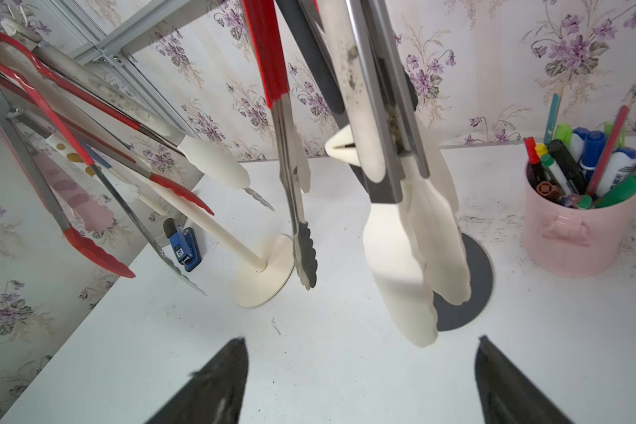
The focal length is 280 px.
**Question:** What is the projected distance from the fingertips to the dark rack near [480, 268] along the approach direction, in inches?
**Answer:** About 8.7 in along the axis.

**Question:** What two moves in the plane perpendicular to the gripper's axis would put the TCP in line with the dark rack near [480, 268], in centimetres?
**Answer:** Shift 16.0 cm right and 14.8 cm down.

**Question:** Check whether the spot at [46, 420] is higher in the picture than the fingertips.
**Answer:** No.

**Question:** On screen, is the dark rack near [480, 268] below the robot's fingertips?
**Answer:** No.

